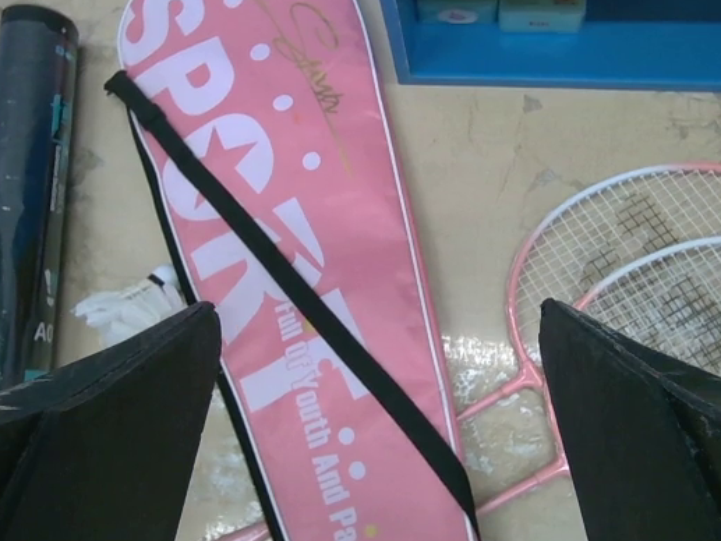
What's nearer the fingertips, the black tube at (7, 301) or the white shuttlecock at (123, 314)? Tell me briefly.
The white shuttlecock, it's closer.
The pink bag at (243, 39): left or right of the hand? Tell me briefly.
From what I can see, left.
How much reach is still needed along the approach axis to get level with the pink bag? I need it in centimetres. Tell me briefly.
39.2 cm in the pointing direction.
